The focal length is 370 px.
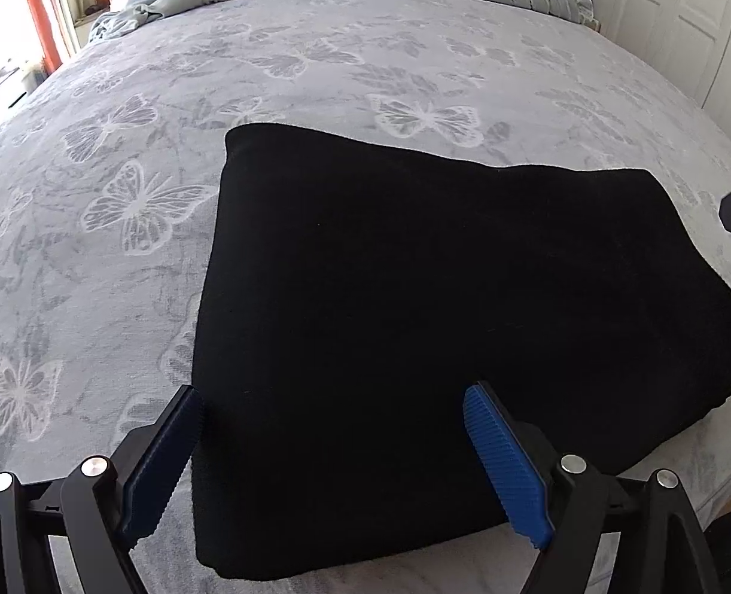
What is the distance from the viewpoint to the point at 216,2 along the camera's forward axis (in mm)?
696

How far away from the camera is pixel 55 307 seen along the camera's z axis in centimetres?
18.2

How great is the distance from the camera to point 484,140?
1.010ft

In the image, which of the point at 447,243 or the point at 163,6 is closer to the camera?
the point at 447,243

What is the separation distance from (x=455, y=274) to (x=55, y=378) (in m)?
0.223

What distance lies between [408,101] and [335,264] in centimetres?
27.6

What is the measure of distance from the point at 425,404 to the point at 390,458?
0.072ft

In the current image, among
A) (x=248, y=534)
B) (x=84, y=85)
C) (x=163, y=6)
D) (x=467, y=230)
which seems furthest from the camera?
(x=163, y=6)

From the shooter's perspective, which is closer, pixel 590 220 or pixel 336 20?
pixel 590 220

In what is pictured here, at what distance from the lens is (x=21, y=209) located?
0.230 metres

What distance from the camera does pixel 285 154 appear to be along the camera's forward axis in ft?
0.577

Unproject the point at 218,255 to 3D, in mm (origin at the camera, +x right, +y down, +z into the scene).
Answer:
(-62, -17, 148)

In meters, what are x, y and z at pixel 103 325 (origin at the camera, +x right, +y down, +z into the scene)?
(-0.153, 0.018, 0.179)

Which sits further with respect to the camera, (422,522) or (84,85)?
(84,85)

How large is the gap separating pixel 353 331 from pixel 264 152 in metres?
0.110

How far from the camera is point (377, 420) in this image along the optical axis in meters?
0.117

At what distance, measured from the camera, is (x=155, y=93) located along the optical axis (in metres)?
0.349

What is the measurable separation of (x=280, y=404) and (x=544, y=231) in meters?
0.148

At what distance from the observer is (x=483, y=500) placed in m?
0.111

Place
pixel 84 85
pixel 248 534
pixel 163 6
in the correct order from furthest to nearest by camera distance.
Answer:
pixel 163 6
pixel 84 85
pixel 248 534

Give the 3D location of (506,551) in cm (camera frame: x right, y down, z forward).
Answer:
(6.7, 11.5, 13.1)

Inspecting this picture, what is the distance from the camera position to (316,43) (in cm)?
44.6

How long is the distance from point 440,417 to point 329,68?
418 millimetres
